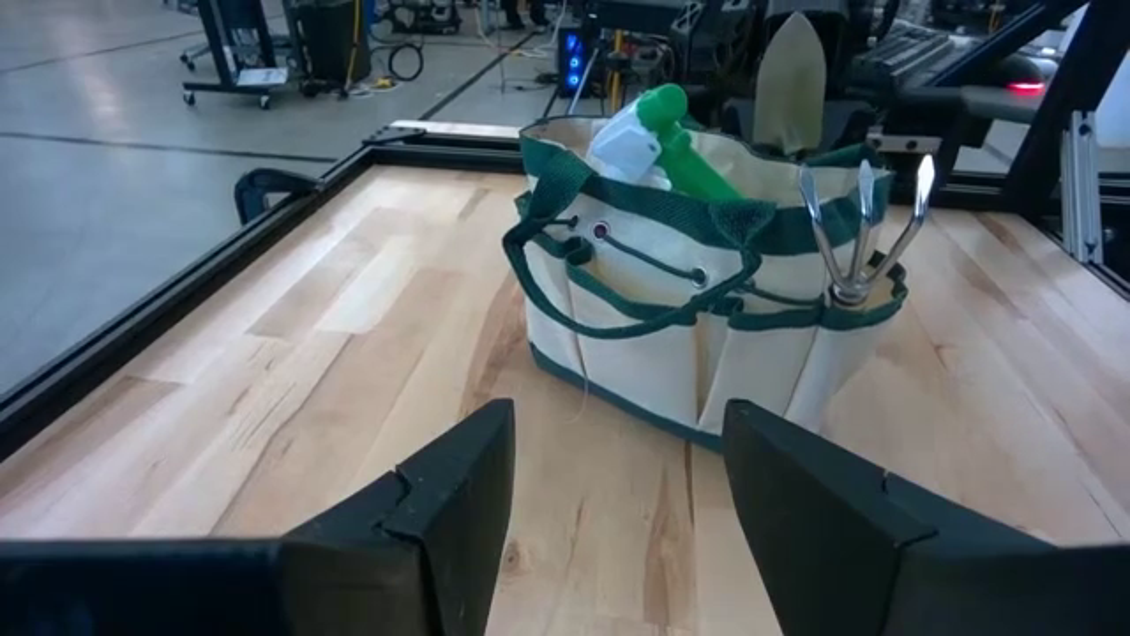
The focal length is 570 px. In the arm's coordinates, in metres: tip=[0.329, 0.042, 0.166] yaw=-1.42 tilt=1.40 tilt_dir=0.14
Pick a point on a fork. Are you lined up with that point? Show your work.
Fork: pixel (862, 223)
Spot straight below the gripper: below the picture
Gap right in the picture ≈ 0.104 m
Gap up in the picture ≈ 0.125 m
Picture right, in the arm's axes = (cos(yaw), sin(yaw)) = (cos(-1.42), sin(-1.42)) = (0.150, -0.989)
Picture up, in the arm's axes = (-sin(yaw), cos(yaw)) = (0.989, 0.150)
Move = gap right · picture right + gap up · picture up = 0.104 · (0.150, -0.989) + 0.125 · (0.989, 0.150) = (0.139, -0.084) m
Target = tip + move = (0.329, 0.042) + (0.139, -0.084) = (0.468, -0.042) m
Length of the move = √(0.139² + (-0.084)²) = 0.162 m
Lined up (within 0.02 m)? 0.162 ≥ 0.02, so no
